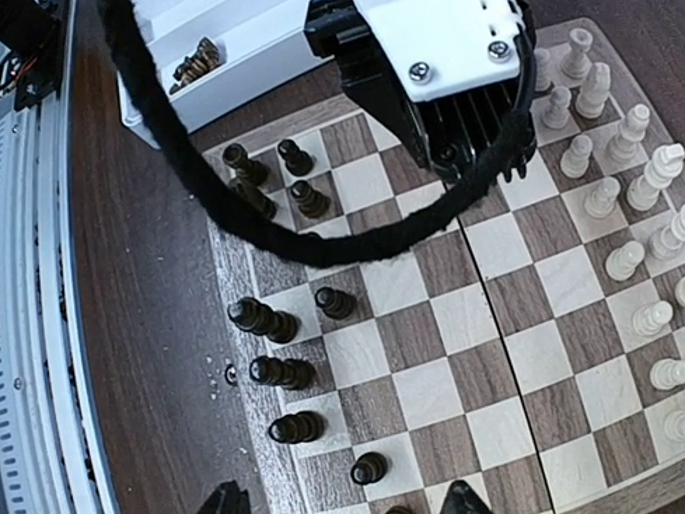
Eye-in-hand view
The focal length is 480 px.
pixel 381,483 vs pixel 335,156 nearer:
pixel 381,483
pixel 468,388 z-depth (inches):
9
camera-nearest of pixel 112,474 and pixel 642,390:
pixel 642,390
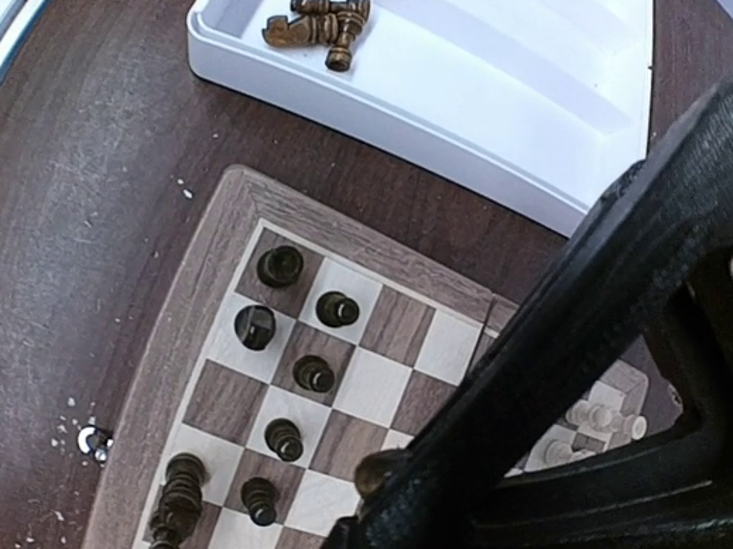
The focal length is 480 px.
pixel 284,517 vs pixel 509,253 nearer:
pixel 284,517
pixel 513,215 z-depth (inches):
11
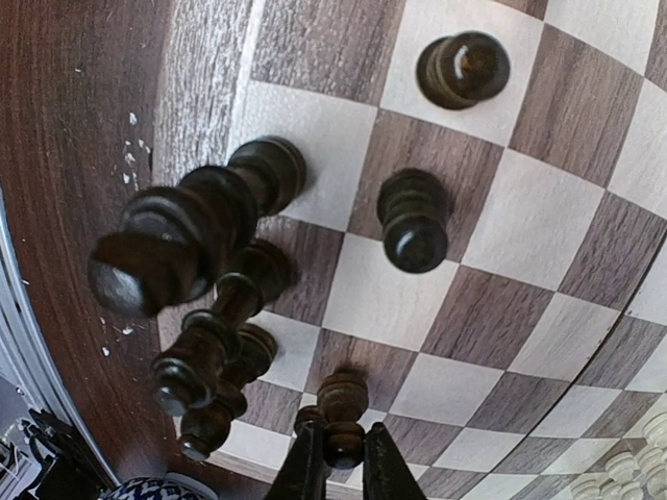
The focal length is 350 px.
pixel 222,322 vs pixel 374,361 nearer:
pixel 222,322
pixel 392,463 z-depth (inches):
3
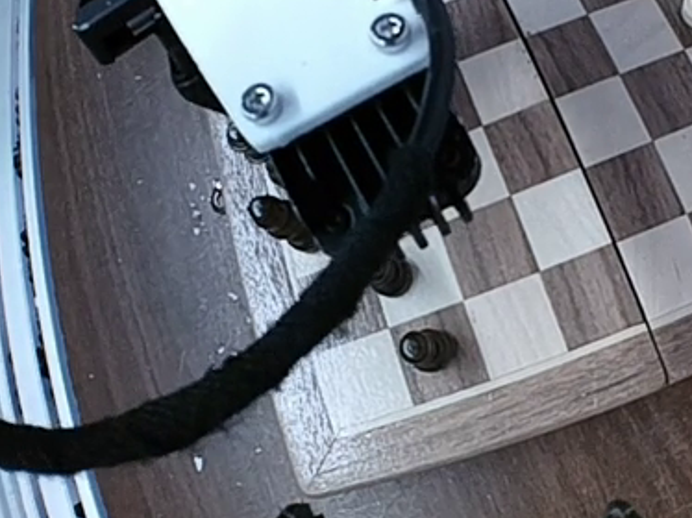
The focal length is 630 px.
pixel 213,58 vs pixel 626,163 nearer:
pixel 213,58
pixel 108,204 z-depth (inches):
13
